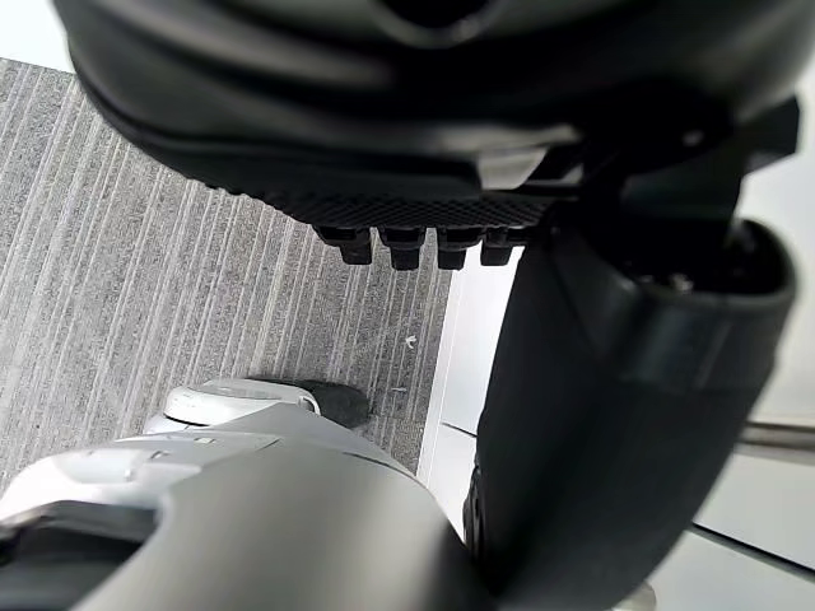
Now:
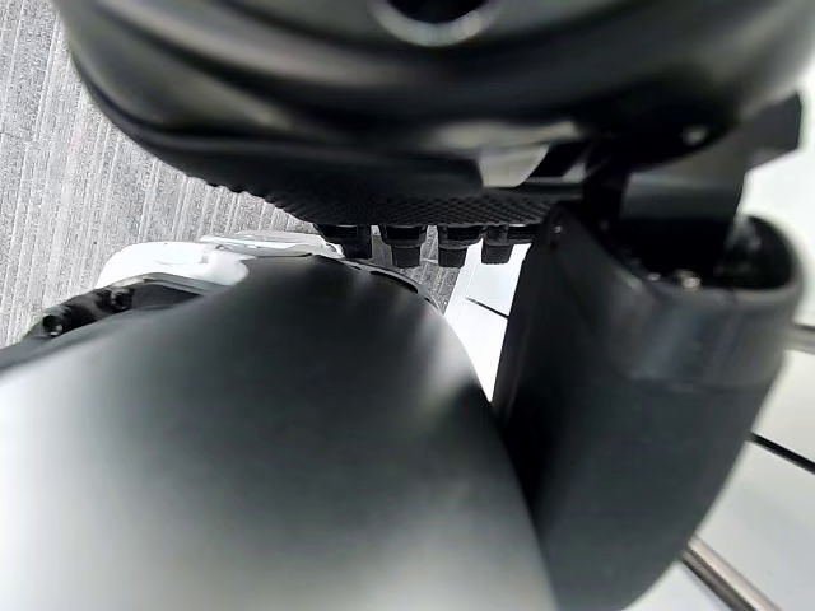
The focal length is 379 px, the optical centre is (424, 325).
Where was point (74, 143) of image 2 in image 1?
[26, 328]
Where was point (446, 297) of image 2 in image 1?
[420, 425]
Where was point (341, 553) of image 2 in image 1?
out of view
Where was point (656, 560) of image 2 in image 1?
on the gripper
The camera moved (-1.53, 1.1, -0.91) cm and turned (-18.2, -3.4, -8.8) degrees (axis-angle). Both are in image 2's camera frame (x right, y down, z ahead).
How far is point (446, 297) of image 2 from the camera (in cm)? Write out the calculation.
Match in image 1: (420, 425)
Lens distortion: small
Corrected for the turn = (420, 425) rotated by (18.2, 3.4, 8.8) degrees = (437, 303)
Shift in x = 437 − 446 = -9 px, too small to triangulate
Depth ≈ 63.3 cm
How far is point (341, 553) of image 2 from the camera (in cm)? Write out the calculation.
Match in image 1: out of view, so can't triangulate
Depth ≈ 5.0 cm
